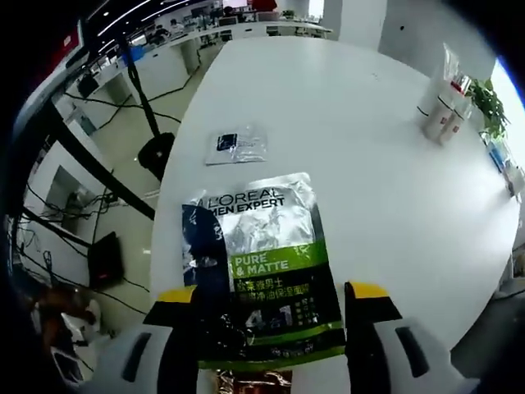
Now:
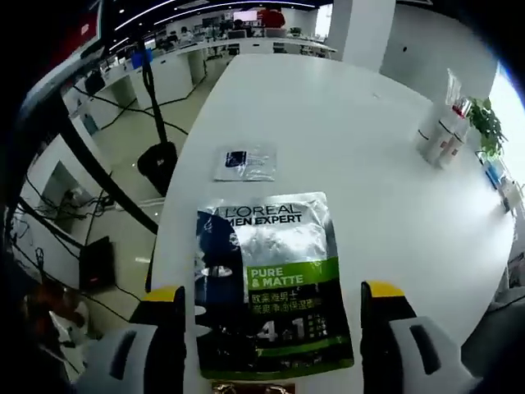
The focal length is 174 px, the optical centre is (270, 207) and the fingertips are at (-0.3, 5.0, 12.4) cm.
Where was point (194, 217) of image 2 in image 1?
[180, 211]
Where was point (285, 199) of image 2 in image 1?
[267, 183]
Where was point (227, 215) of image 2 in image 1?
[210, 205]
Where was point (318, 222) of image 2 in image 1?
[302, 204]
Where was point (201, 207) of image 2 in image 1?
[187, 199]
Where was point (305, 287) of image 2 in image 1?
[290, 272]
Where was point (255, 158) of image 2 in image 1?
[245, 139]
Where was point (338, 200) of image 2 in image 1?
[324, 181]
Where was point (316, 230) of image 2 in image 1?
[300, 212]
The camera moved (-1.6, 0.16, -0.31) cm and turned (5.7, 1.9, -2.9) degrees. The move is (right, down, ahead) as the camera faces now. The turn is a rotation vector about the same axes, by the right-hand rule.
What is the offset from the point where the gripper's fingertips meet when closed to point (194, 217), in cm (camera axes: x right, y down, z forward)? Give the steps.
Same point in image 1: (180, 211)
Lens distortion: too large to triangulate
Depth ≈ 13.6 cm
Right of the camera ≈ -6.3 cm
Down from the camera ≈ 0.9 cm
From the fingertips = (right, down, depth) − fingertips = (-6.3, 0.9, 13.6) − (-0.3, 5.0, 12.4) = (-6.0, -4.1, 1.2) cm
Would closing now pinch that exact spot? no
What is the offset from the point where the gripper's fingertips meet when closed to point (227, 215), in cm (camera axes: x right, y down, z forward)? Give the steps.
Same point in image 1: (210, 205)
Lens distortion: small
Corrected for the turn = (210, 205) rotated by (-5.7, -1.9, 2.9) degrees = (203, 219)
Shift in x = 203 − 227 = -24 px
Pixels from centre = 203 − 270 = -67 px
Depth = (focal length × move right − pixels from centre × move ahead) / shift = (174 × (-1.6) − (-67) × (-0.31)) / (-24) = (-278.4 − 20.77) / (-24) = -299.17 / (-24) = 12.5 cm
Right of the camera = (x − centre x) × depth / focal length = (227 − 270) × 12.5 / 174 = -3.1 cm
Down from the camera = (y − centre y) × depth / focal length = (215 − 207) × 12.5 / 174 = 0.6 cm
From the fingertips = (right, down, depth) − fingertips = (-3.1, 0.6, 12.5) − (-0.3, 5.0, 12.4) = (-2.8, -4.4, 0.1) cm
Would closing now pinch that exact spot? no
